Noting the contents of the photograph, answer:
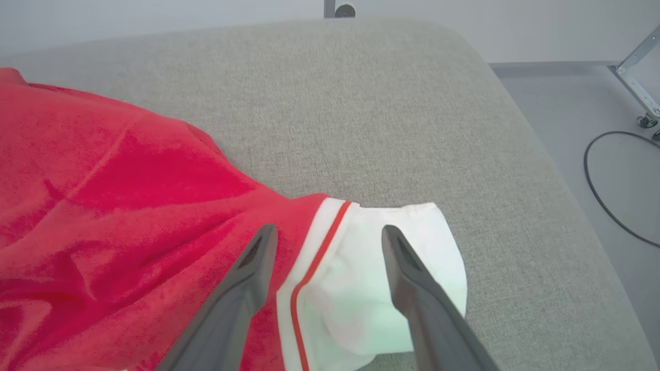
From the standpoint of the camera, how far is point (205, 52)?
28.3cm

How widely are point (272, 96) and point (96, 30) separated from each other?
1.418 ft

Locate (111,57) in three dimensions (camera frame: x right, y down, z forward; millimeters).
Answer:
(-229, -134, 273)

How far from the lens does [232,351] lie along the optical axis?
2.66 inches

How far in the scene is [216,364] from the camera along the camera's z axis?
0.205 ft

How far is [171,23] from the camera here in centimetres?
46.0

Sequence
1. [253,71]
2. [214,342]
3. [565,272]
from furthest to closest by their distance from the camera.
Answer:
1. [253,71]
2. [565,272]
3. [214,342]

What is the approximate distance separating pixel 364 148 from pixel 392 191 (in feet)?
0.146

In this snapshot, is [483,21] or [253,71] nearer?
[253,71]

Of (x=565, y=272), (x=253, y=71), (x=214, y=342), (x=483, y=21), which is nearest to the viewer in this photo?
(x=214, y=342)

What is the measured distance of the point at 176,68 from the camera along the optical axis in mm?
265

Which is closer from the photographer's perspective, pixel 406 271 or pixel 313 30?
pixel 406 271

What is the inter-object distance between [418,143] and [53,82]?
0.355 metres

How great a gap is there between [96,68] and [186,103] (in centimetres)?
11.9

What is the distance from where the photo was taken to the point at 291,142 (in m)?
0.228

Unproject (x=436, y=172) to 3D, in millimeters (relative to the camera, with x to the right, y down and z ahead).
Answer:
(89, -11, 229)

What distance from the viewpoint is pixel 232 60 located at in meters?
0.277

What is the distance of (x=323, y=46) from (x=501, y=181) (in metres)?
0.227

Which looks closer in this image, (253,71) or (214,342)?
(214,342)

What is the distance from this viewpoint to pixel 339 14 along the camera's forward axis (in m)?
0.568

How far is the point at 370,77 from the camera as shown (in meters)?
0.281

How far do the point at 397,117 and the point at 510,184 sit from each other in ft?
0.368

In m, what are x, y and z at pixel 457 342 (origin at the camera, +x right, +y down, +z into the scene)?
(0.030, 0.036, 0.063)
